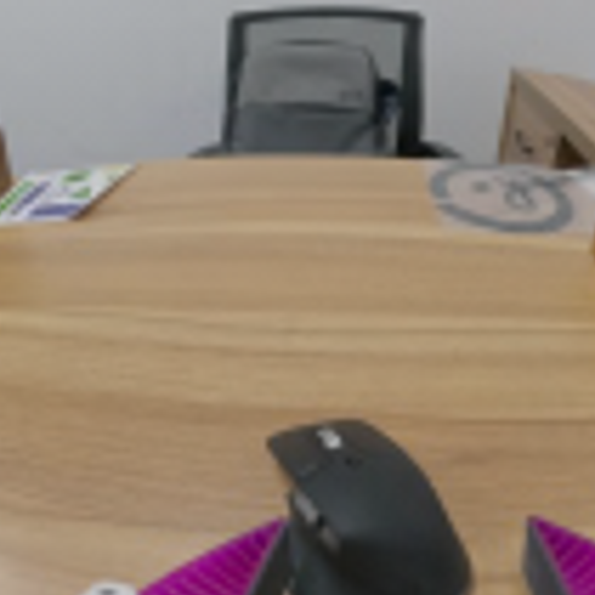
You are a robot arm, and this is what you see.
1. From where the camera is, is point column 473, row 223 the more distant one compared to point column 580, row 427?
Yes.
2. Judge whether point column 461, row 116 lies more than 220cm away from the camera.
No.
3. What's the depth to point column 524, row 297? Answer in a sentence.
Point column 524, row 297 is at a depth of 35.8cm.
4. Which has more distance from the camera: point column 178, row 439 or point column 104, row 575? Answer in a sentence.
Depth comparison of point column 104, row 575 and point column 178, row 439: the farther is point column 178, row 439.
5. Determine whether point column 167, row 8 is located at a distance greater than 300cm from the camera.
No.
